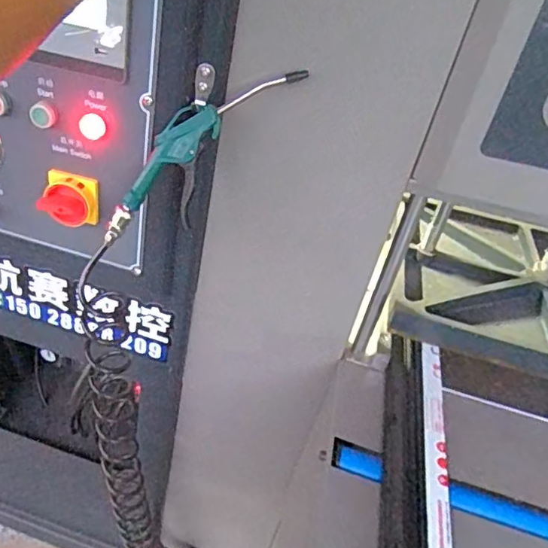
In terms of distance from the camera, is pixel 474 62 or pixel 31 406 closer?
pixel 474 62

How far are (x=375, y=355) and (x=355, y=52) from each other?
16.74 inches

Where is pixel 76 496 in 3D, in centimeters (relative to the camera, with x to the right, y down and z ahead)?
(-43.9, 48.7, 124.8)

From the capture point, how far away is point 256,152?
658 millimetres

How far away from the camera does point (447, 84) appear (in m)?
0.571

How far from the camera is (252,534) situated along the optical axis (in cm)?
120.3

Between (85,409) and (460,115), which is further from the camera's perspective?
(85,409)

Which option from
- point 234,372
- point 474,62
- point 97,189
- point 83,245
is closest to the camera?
point 474,62

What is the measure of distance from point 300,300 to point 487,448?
287 millimetres

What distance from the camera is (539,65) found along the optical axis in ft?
1.724

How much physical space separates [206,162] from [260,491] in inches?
28.78

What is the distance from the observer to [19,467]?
47.61 inches

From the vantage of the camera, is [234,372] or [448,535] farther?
[234,372]

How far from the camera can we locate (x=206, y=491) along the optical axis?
1143 millimetres

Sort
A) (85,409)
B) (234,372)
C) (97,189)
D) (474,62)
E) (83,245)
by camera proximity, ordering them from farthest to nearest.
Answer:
(85,409)
(234,372)
(83,245)
(97,189)
(474,62)

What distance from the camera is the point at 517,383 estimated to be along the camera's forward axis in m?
0.811

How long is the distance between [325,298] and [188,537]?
28.18 inches

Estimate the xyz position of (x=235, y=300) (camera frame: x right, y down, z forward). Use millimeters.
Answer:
(-56, 36, 804)

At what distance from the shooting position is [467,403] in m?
0.805

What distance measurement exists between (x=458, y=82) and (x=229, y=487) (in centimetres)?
86.4

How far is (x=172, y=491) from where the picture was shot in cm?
114.7

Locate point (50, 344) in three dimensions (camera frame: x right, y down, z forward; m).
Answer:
(-0.371, 0.116, 0.904)

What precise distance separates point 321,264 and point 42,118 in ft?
1.335
